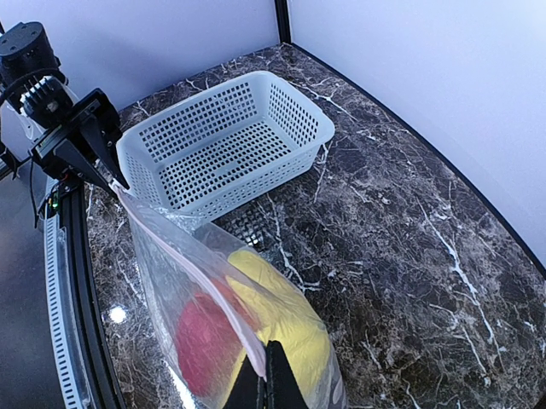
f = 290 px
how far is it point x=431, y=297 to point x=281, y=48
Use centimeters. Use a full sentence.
Point x=281, y=48 lies at a distance from point x=431, y=297 of about 81.4 cm.
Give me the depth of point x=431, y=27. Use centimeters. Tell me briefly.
Looking through the camera, point x=431, y=27 is about 40.4 cm away.
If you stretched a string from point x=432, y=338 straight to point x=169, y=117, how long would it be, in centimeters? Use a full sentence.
The actual distance between point x=432, y=338 and point x=169, y=117 is close to 60.0 cm.
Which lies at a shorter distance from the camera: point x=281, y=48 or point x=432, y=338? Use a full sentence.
Of point x=281, y=48 and point x=432, y=338, the one in front from the camera's view is point x=432, y=338.
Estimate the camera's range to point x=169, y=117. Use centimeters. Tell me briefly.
The depth at point x=169, y=117 is 54.5 cm.
